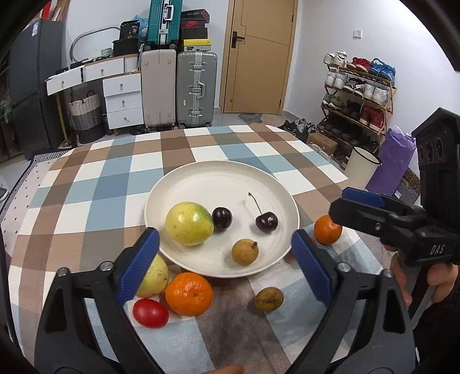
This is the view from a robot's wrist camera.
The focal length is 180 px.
[request] Compare the depth of the checked desk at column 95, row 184 and the yellow-green citrus. Which is farther?
[reply] checked desk
[request] Could you tell me whether the yellow-green citrus would fit into a gap 2 centimeters wide? Return a boolean.
[reply] false
[request] What's the straight distance from the checked desk over to the red tomato at column 150, row 313? Answer in cm. No need to be exact. Digits only.
[reply] 25
[request] How far apart are the cream plate at column 221, row 178 and the yellow-green citrus at column 188, row 223 in real space, point to point? Answer in cm. No need to be exact. Digits only.
[reply] 14
[request] what depth is the cream plate at
Answer in cm. No need to be exact. Digits only.
[reply] 29
[request] what is distance of the red tomato to the camera
Answer in cm. No need to be exact. Digits only.
[reply] 11
